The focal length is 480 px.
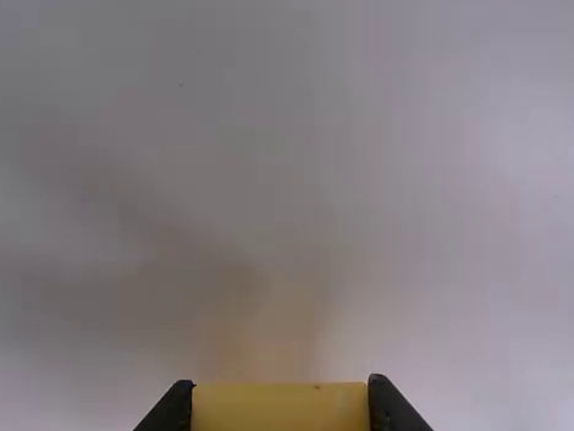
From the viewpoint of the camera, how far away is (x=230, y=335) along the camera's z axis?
0.365 feet

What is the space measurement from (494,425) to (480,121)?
11.4cm

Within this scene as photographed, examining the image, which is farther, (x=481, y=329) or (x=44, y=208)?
(x=481, y=329)

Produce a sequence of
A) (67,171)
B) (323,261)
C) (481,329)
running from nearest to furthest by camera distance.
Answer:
(67,171) < (323,261) < (481,329)

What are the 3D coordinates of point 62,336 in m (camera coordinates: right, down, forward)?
(-0.049, 0.026, 0.101)

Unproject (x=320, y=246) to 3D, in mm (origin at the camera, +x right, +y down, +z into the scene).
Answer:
(7, 7, 103)

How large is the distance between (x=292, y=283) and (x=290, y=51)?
0.050 m

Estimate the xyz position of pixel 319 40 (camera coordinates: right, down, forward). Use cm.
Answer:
(0.5, -2.9, 8.0)

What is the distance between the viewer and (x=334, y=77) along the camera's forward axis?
0.274 feet

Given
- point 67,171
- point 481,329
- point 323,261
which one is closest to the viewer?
point 67,171

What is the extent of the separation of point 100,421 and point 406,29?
114 mm

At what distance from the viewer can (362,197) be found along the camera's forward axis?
3.87 inches

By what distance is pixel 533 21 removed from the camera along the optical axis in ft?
0.281

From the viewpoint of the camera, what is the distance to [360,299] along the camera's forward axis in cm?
11.4

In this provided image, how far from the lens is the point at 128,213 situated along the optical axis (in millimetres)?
89

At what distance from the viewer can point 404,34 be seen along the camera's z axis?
82 mm

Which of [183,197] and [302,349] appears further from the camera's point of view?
[302,349]

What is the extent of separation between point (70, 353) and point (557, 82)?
0.116 meters

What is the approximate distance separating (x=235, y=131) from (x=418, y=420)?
0.056 meters

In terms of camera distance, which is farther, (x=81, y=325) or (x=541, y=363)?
(x=541, y=363)

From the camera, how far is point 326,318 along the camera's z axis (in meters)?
0.115

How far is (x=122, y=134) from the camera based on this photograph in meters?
0.081

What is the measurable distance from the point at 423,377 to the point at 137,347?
0.080m
